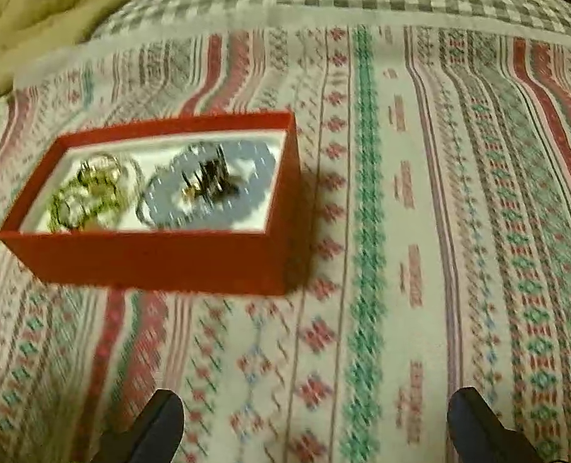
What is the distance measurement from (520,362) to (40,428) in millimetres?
273

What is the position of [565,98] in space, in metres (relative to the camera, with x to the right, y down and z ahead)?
(0.254, -0.136, 0.279)

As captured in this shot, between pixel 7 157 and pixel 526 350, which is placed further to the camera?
pixel 7 157

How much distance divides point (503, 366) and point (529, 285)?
0.175 feet

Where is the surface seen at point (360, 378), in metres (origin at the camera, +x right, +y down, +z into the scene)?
(0.036, 0.070, 0.174)

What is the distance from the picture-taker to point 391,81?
12.20 inches

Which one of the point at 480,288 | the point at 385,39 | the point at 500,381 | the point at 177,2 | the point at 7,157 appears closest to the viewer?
the point at 500,381

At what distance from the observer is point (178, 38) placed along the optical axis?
38.1cm

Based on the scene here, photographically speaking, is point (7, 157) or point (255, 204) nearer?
point (255, 204)

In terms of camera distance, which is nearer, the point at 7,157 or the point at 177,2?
the point at 7,157

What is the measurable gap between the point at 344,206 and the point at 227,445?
15.7 cm

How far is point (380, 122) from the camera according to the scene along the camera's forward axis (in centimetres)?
28.4

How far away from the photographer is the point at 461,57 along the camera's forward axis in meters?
0.33

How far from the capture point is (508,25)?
330 mm

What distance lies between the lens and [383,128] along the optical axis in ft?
0.92

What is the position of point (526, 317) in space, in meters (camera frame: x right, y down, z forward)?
(0.128, 0.042, 0.174)

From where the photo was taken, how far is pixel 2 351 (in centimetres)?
21.1

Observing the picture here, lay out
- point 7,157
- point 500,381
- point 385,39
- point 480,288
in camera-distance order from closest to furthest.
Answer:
1. point 500,381
2. point 480,288
3. point 385,39
4. point 7,157

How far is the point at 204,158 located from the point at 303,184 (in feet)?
0.23

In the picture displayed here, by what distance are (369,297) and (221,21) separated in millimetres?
339

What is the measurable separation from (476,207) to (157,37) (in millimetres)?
370

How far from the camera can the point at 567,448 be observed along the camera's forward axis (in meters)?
0.13

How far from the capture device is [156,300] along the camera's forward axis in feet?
0.71
